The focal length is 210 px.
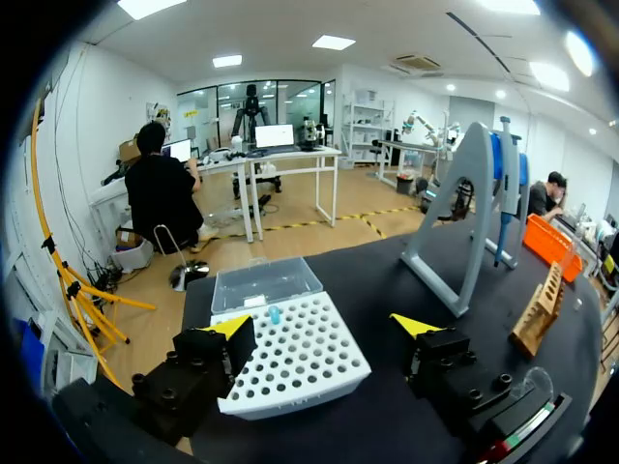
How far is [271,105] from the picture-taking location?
449.3 cm

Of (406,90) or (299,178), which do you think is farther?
(406,90)

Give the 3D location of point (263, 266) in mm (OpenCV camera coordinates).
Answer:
(-85, 37, 302)

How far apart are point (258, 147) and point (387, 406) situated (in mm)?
1893

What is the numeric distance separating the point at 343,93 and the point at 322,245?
3.92 metres

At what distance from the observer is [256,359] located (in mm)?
148

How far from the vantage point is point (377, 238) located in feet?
6.22

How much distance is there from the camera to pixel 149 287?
1209 millimetres

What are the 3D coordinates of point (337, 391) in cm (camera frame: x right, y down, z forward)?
(1.6, 14.3, 15.7)

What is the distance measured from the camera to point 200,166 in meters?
1.26

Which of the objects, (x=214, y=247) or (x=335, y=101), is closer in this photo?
(x=214, y=247)

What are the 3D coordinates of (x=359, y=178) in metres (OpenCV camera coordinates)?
(0.721, -1.164, 3.584)

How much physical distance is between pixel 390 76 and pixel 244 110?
384.6cm

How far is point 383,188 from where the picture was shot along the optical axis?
10.444 ft

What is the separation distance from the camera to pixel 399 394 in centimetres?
16.9

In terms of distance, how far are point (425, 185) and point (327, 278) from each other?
5.780 ft

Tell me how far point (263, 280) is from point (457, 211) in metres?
2.84

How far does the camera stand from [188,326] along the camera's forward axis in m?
0.23

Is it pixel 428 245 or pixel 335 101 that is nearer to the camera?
pixel 428 245

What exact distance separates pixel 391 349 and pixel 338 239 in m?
1.66

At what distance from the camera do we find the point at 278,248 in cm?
172.7

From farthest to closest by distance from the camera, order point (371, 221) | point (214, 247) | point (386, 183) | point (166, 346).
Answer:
point (386, 183) > point (371, 221) > point (214, 247) > point (166, 346)

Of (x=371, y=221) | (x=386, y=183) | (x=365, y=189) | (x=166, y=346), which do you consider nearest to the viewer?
(x=166, y=346)
